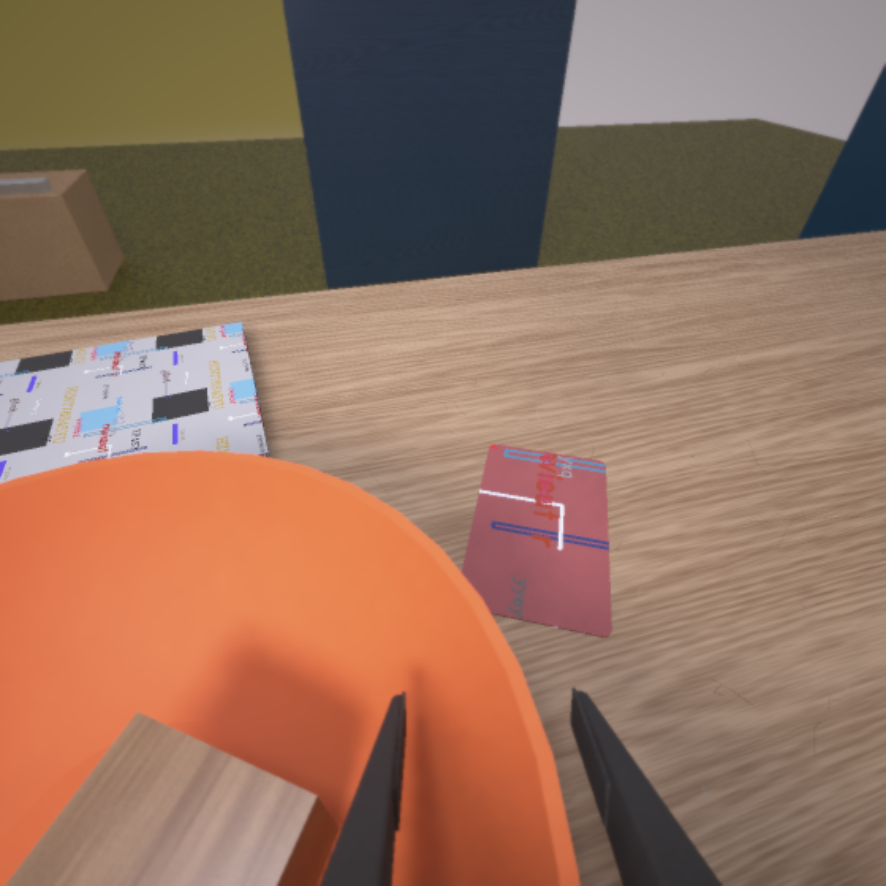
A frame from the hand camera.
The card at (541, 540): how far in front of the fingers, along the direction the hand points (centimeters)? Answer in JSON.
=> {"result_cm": 8}
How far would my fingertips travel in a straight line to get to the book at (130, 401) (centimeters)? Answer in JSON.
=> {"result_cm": 22}
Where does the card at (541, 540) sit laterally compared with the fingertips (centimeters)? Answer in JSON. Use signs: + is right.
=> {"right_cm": 3}
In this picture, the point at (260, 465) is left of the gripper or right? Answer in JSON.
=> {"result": "left"}
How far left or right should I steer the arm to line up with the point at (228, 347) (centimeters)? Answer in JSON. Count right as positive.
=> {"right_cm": -13}
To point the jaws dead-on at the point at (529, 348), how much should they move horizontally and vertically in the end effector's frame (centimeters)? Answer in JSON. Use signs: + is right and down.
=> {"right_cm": 4, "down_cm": -7}
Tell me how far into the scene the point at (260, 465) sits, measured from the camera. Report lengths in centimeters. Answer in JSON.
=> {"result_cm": 14}
